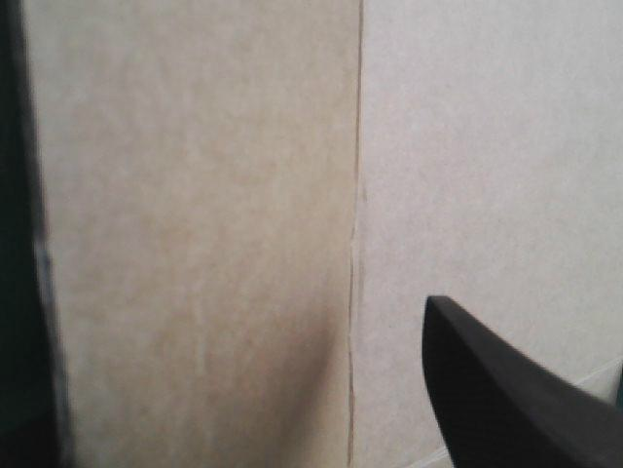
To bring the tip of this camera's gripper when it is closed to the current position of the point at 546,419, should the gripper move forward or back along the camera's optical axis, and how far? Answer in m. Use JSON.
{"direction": "back", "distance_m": 0.052}

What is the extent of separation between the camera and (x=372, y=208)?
14.8 cm

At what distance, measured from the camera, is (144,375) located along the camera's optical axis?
3.40 inches

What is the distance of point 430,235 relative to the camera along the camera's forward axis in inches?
6.48

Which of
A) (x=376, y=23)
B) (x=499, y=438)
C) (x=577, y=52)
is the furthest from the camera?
(x=577, y=52)

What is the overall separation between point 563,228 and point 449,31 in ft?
0.35

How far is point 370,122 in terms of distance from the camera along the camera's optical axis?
0.462 feet

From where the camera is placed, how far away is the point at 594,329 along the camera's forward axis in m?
0.24

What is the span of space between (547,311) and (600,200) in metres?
0.06

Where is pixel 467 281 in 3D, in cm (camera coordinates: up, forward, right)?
(-2.7, 18.1, 6.0)

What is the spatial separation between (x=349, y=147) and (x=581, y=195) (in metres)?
0.13

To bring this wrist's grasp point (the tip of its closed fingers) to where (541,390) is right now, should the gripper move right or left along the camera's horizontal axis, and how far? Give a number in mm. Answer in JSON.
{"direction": "right", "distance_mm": 35}

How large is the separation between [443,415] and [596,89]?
0.16 m

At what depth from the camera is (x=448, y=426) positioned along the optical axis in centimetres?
10.3

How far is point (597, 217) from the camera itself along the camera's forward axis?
22.1 centimetres

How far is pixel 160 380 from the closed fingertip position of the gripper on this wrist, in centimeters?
4.2

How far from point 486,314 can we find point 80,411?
0.520ft

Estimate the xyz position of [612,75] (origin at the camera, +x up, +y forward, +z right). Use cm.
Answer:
(5.6, 20.3, 12.8)

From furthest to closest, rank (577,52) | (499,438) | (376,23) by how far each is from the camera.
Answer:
(577,52) > (376,23) > (499,438)

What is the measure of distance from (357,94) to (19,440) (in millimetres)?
106

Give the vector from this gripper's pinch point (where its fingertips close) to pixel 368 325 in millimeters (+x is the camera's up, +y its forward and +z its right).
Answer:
(-6, 38, 18)

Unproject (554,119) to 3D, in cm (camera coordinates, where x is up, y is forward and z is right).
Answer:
(3.5, 18.8, 9.5)

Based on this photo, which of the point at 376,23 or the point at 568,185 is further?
the point at 568,185

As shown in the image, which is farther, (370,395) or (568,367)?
(568,367)

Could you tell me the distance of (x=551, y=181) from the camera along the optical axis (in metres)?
0.20

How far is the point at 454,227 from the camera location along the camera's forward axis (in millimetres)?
170

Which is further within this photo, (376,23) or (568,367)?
(568,367)
